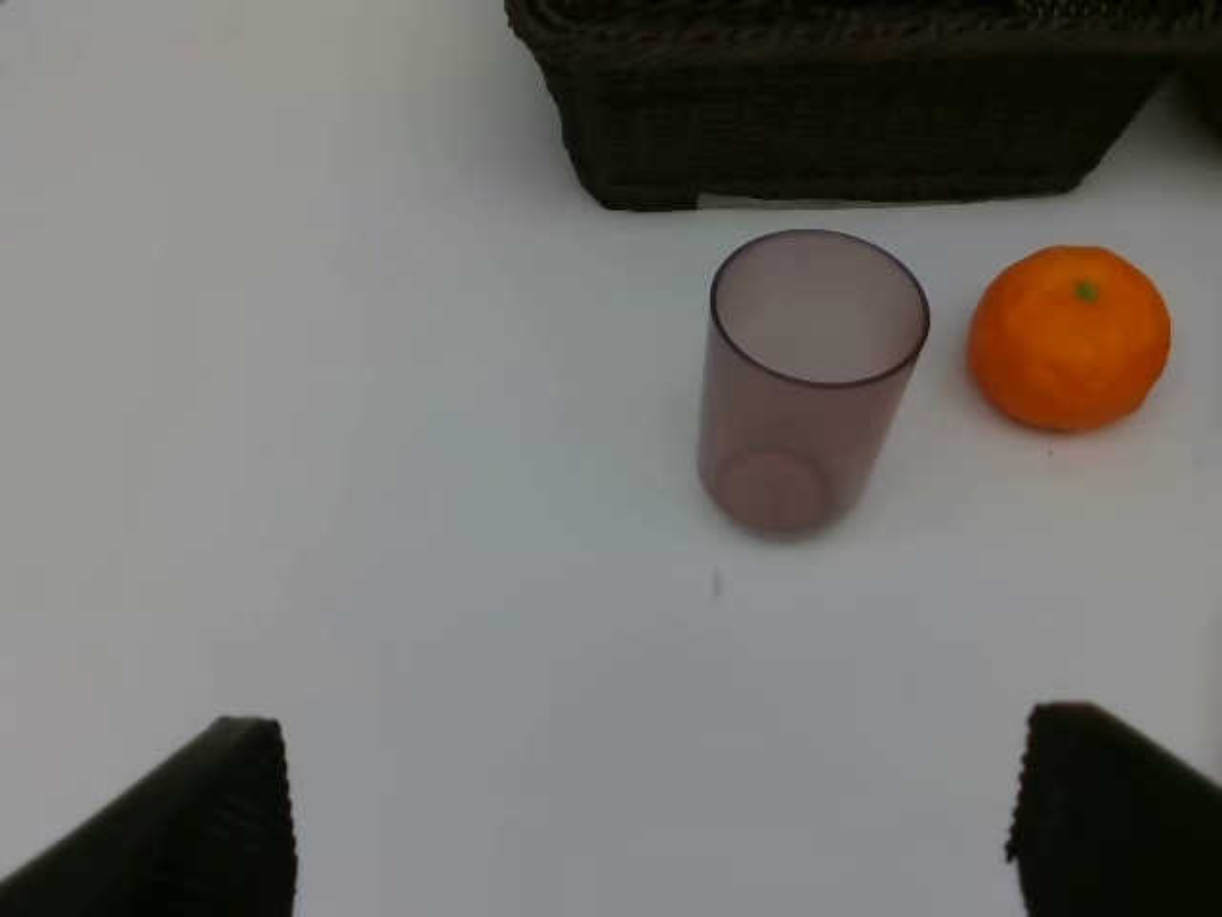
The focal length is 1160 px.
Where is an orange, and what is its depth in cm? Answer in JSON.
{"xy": [1070, 339], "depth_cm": 43.1}
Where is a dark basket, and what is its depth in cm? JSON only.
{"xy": [841, 134], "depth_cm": 49.0}
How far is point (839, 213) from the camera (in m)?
0.53
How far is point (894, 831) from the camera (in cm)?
36.9
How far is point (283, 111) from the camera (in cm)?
56.8
